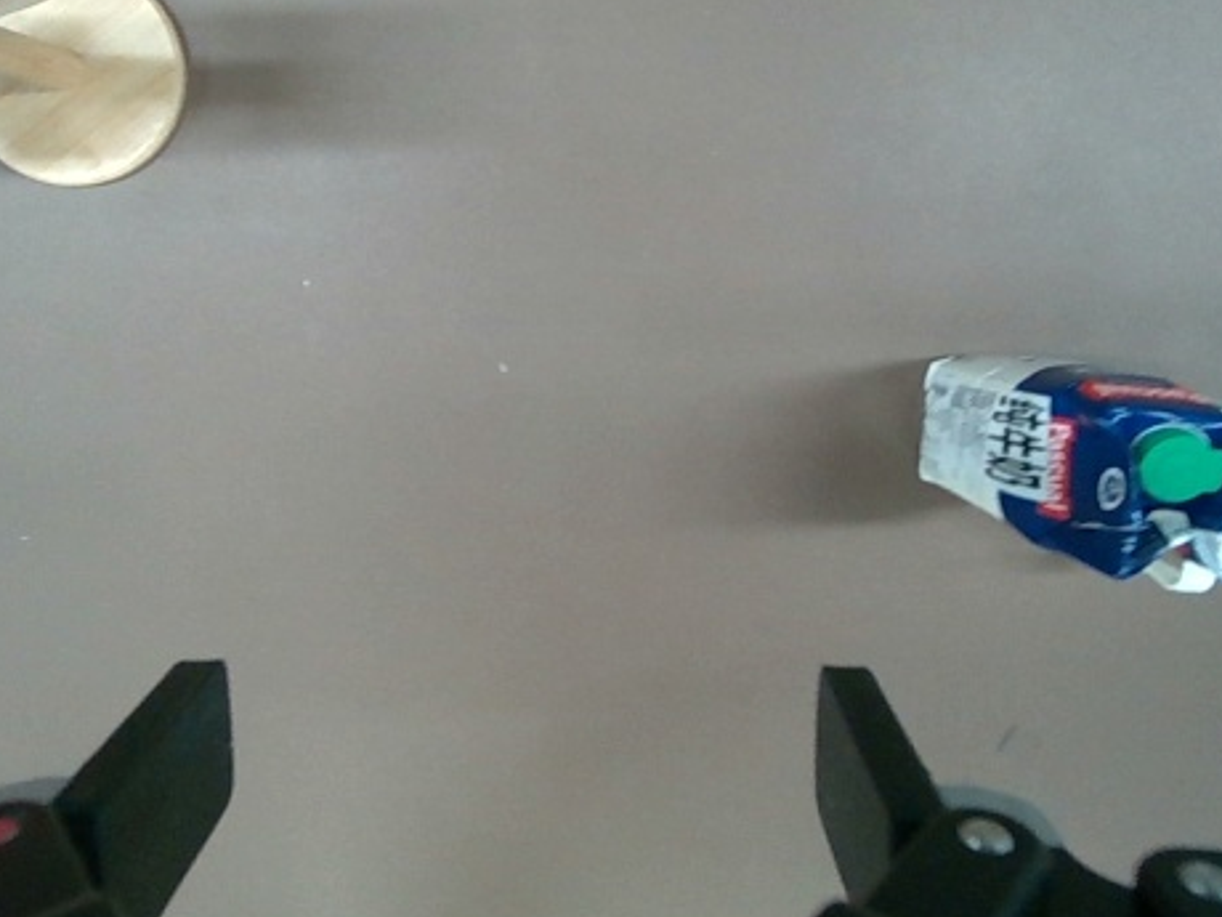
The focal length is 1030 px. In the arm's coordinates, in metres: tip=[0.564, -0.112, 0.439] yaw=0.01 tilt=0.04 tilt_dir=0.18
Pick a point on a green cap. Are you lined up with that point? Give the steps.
Green cap: at (1178, 461)
Going straight down, the gripper lands at: (544, 386)
Gap right in the image ≈ 0.265 m
Gap up in the image ≈ -0.015 m
Image right, in the arm's axes = (cos(yaw), sin(yaw)) = (cos(0.01), sin(0.01)) = (1.000, 0.010)
Image up, in the arm's axes = (-sin(yaw), cos(yaw)) = (-0.010, 1.000)
Move = gap right × image right + gap up × image up = 0.265 × (1.000, 0.010) + (-0.015) × (-0.010, 1.000) = (0.265, -0.012) m
Goal = tip + move = (0.564, -0.112) + (0.265, -0.012) = (0.829, -0.124) m
Length of the move = √(0.265² + (-0.012)²) = 0.265 m
Lined up (within 0.02 m)? 0.265 ≥ 0.02, so no
